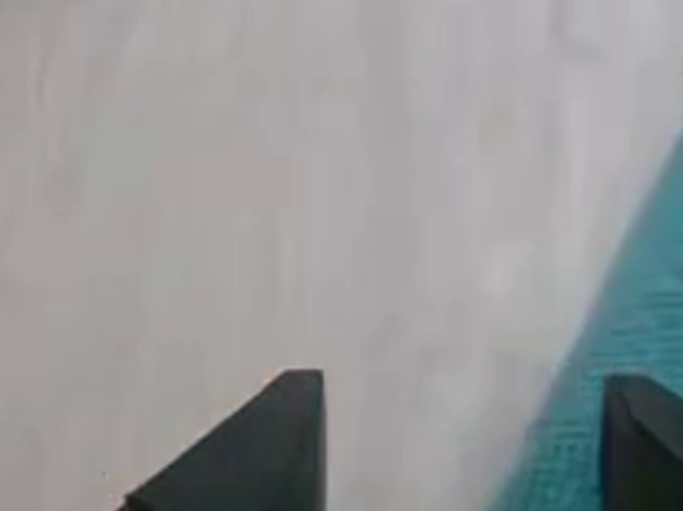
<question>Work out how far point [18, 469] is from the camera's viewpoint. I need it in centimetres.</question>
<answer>That's 17.1 centimetres.</answer>
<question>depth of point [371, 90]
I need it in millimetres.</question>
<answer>The depth is 190 millimetres.</answer>
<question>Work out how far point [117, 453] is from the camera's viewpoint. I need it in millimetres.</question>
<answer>I'd say 170 millimetres.</answer>
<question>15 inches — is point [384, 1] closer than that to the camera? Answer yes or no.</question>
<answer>Yes</answer>
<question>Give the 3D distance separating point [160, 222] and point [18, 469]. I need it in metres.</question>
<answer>Just about 0.046 metres.</answer>
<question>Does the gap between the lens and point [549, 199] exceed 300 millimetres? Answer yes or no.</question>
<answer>No</answer>
